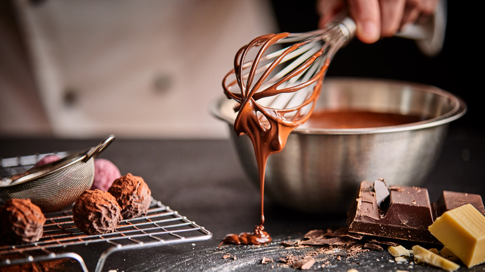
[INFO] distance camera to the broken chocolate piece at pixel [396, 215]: 40.1 cm
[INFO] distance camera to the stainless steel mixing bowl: 42.3 cm
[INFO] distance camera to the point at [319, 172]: 43.1 cm
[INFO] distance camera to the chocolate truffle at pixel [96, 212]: 38.0 cm
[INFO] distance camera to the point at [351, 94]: 57.4 cm
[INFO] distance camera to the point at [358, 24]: 47.9 cm
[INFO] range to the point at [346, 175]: 43.2 cm
